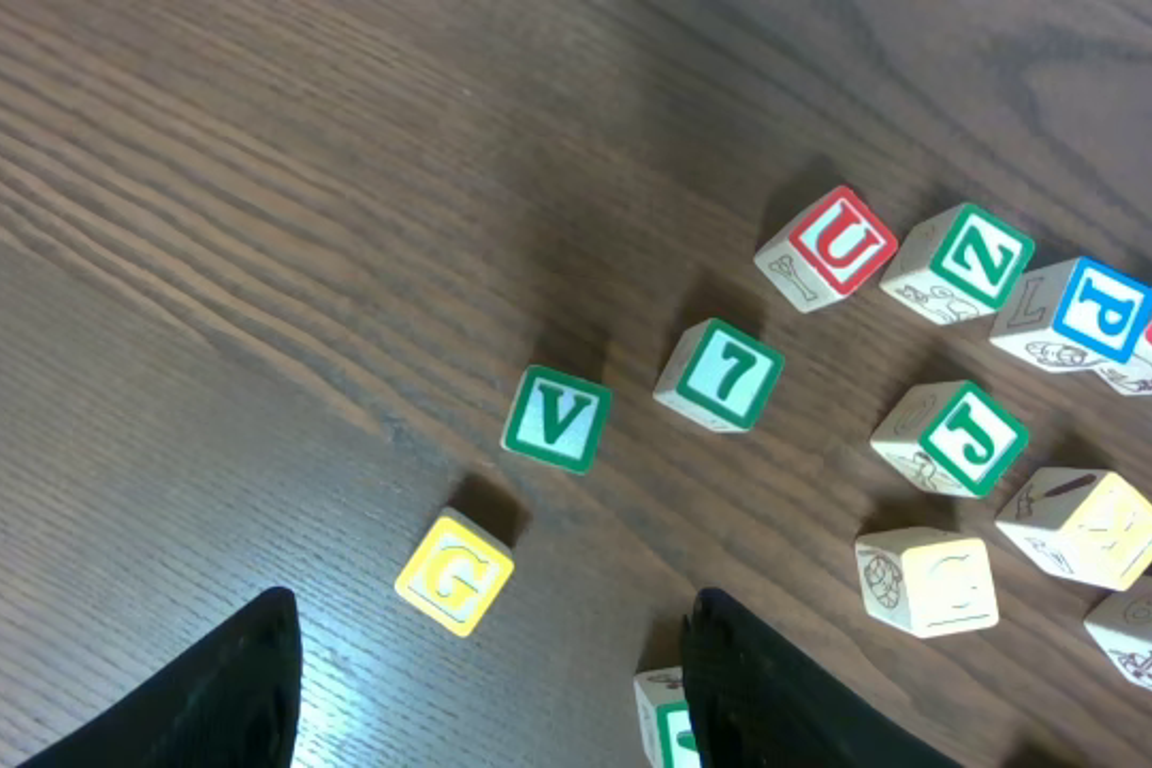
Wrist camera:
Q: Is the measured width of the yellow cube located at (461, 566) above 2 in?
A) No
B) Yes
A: A)
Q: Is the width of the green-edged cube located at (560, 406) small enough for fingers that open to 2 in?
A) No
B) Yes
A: B)
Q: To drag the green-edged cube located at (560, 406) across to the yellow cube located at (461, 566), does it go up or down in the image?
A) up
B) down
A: B)
